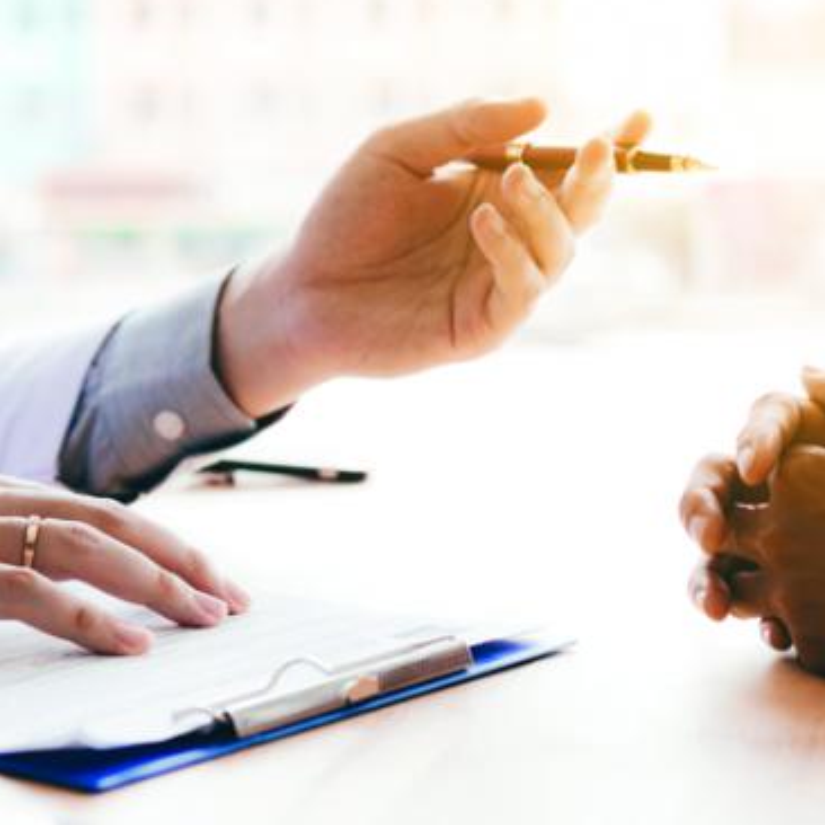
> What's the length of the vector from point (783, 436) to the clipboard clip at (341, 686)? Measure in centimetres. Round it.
18
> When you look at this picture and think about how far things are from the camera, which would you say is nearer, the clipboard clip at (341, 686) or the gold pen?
clipboard clip
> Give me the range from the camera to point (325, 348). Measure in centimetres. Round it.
101
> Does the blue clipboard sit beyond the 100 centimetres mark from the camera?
nope
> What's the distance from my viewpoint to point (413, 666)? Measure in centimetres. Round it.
77
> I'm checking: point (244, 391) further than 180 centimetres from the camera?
nope
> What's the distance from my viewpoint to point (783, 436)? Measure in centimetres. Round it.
84
